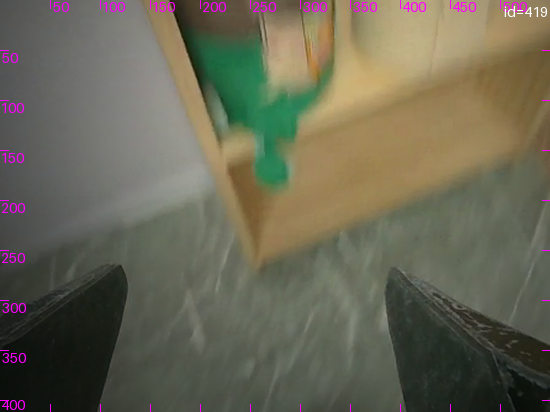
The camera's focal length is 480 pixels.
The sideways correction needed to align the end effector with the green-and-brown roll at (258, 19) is 14 millimetres left.
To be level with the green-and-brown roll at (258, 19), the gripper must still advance 211 millimetres.
